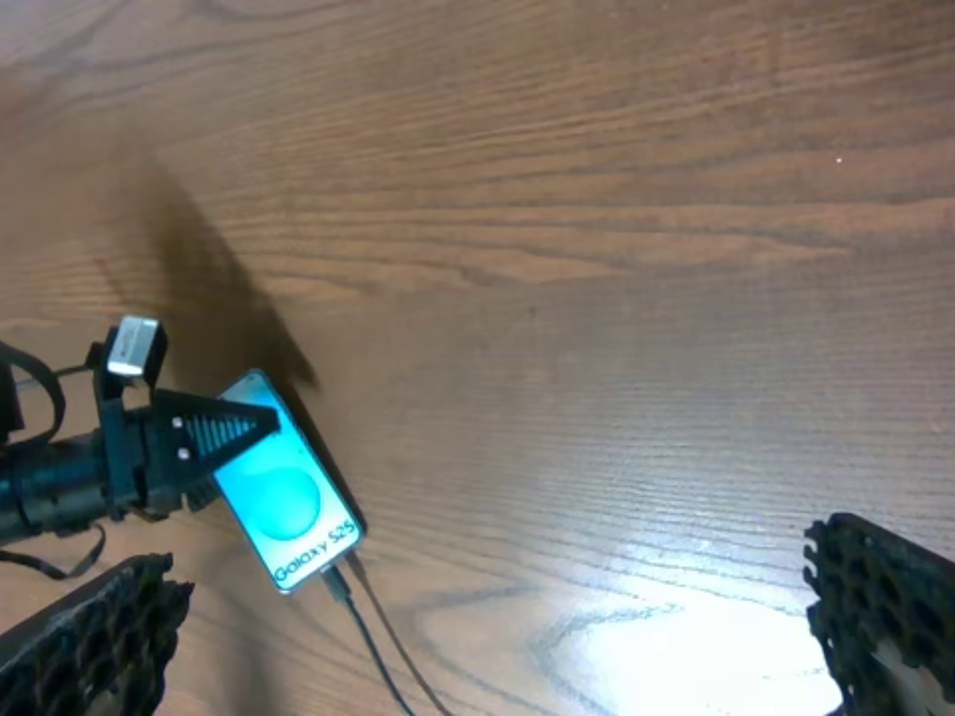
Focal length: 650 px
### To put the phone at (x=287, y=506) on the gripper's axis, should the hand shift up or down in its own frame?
Down.

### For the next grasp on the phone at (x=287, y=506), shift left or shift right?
Left.

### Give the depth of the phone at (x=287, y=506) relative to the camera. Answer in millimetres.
438 mm.

